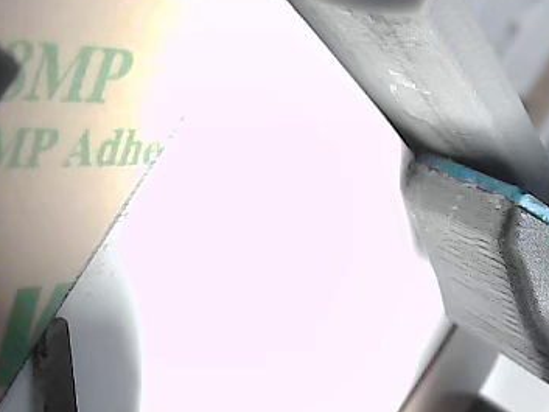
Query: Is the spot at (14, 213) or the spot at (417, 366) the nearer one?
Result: spot at (14, 213)
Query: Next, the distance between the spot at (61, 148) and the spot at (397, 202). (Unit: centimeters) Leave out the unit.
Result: 6.9
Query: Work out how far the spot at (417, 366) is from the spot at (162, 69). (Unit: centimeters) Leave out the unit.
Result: 10.3
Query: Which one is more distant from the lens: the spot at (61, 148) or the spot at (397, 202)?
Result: spot at (397, 202)
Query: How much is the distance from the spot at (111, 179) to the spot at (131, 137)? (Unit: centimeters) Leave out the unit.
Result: 0.5
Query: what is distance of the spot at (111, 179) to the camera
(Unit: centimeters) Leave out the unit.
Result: 10.6
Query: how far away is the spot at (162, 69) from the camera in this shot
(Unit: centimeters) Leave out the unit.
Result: 10.4
